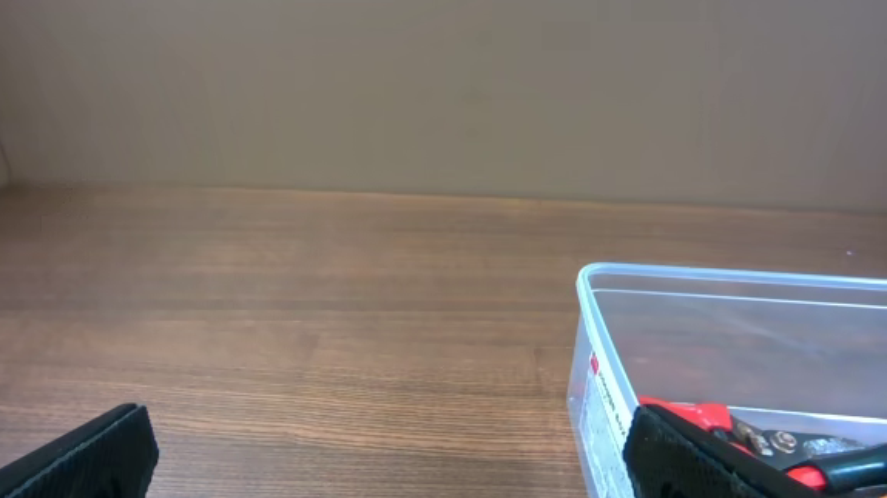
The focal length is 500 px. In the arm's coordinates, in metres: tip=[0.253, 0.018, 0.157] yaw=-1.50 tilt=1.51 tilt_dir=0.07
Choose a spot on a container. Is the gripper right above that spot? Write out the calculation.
Container: pixel (755, 341)
Going straight down, the gripper lands: below the image
Error right in the image ~ 0.223 m
Error up in the image ~ 0.172 m
Image right, in the arm's axes = (cos(yaw), sin(yaw)) = (cos(-1.50), sin(-1.50)) = (0.071, -0.997)
Image up, in the arm's axes = (-sin(yaw), cos(yaw)) = (0.997, 0.071)
Move = error right * image right + error up * image up = 0.223 * (0.071, -0.997) + 0.172 * (0.997, 0.071) = (0.187, -0.210) m
New position = tip + move = (0.253, 0.018) + (0.187, -0.210) = (0.440, -0.192) m
Length of the move = sqrt(0.187**2 + (-0.210)**2) = 0.281 m
Lined up (within 0.02 m)? 0.281 >= 0.02, so no
